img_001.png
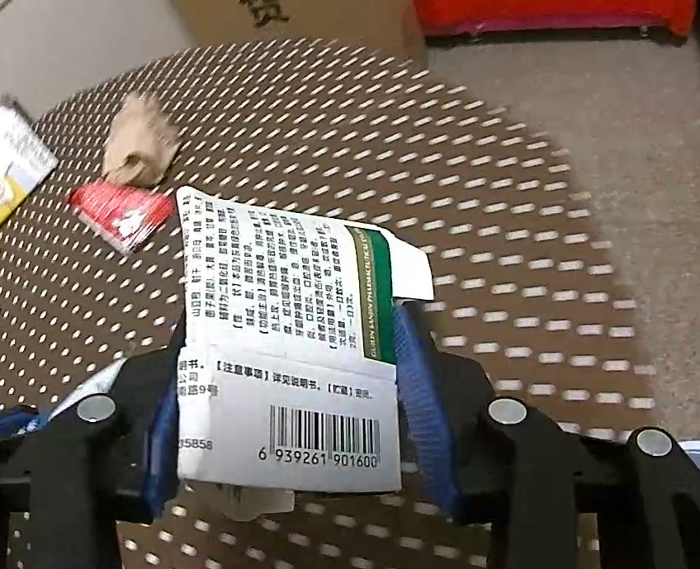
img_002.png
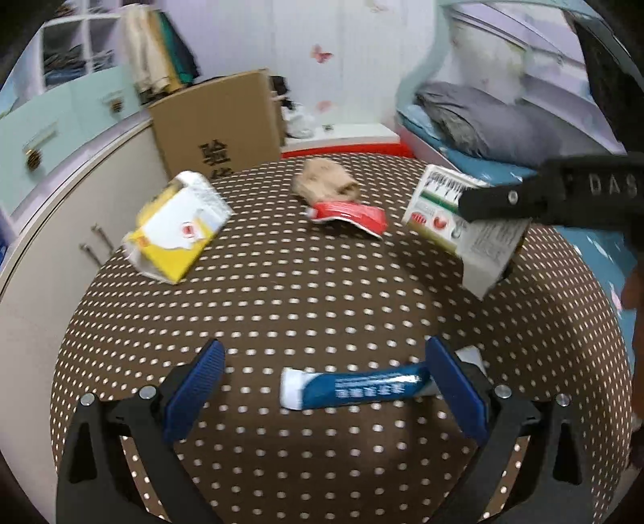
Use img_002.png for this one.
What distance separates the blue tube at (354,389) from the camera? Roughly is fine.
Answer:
It's 11 cm away.
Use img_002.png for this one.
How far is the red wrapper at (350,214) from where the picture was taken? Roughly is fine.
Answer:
19 cm, roughly.
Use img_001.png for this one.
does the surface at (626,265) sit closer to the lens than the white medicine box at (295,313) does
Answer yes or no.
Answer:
No.
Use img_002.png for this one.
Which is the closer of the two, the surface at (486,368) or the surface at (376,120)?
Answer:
It looks like the surface at (486,368) is nearer.
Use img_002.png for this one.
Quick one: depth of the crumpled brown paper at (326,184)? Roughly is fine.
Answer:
Roughly 21 cm from the viewpoint.
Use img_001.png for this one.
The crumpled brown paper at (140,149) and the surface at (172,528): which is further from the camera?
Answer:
The crumpled brown paper at (140,149), it's more distant.
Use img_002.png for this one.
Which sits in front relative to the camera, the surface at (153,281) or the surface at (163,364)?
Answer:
I'd say the surface at (163,364).
